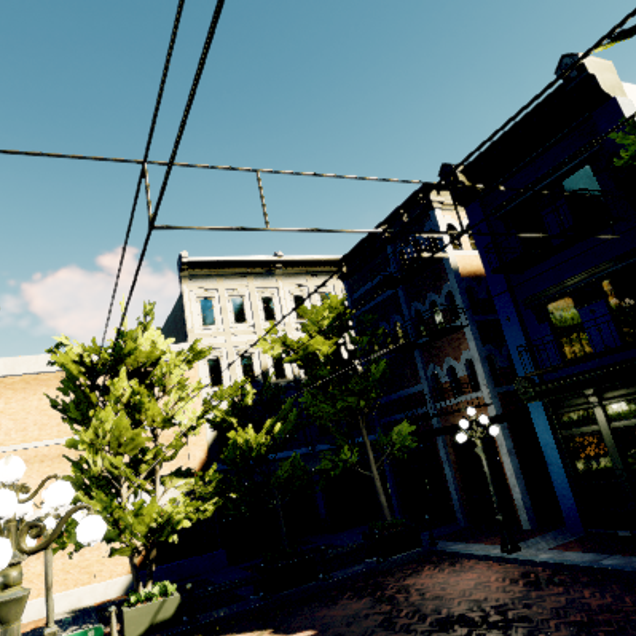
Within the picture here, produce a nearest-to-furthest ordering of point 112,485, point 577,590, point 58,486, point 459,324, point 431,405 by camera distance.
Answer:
point 58,486, point 577,590, point 112,485, point 459,324, point 431,405

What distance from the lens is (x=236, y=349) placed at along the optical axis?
24.8 metres

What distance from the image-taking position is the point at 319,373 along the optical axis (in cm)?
1633

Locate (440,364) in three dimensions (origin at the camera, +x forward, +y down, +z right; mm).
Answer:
(19150, 1651, 4540)

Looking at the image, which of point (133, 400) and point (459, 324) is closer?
point (133, 400)

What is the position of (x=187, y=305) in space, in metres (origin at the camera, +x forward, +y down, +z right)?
(24.38, -0.68, -6.29)

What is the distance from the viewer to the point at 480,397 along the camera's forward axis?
17491 mm

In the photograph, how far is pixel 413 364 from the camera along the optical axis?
20602 mm

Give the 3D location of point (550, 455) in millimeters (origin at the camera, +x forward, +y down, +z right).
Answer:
(14655, 3779, 6497)

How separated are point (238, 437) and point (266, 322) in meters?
11.2

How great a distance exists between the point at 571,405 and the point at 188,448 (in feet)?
47.7

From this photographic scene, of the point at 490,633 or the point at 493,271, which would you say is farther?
the point at 493,271

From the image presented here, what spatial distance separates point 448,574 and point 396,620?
3.12 meters

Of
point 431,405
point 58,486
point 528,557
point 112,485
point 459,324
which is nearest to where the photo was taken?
point 58,486

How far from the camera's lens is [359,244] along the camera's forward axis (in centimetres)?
2293

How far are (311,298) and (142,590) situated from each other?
1689cm

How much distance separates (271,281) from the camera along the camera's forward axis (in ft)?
87.9

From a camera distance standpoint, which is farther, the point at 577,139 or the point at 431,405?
the point at 431,405

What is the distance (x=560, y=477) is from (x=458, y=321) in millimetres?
5853

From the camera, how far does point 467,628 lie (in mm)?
9472

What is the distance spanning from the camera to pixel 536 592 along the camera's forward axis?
1066 cm

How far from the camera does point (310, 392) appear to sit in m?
16.1

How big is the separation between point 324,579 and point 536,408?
7.62 meters
